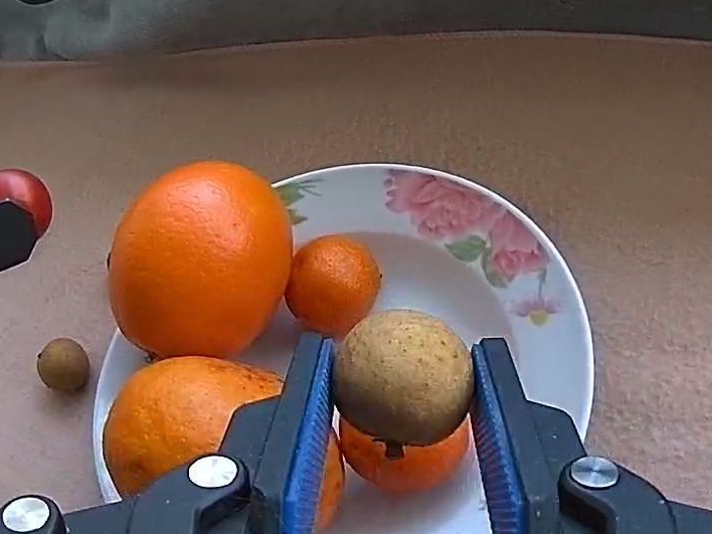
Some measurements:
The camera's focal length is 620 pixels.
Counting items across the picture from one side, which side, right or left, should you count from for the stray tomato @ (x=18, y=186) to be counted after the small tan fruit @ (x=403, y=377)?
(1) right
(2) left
(1)

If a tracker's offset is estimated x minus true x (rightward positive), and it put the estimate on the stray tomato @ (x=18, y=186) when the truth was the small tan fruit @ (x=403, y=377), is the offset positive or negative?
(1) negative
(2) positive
(1)

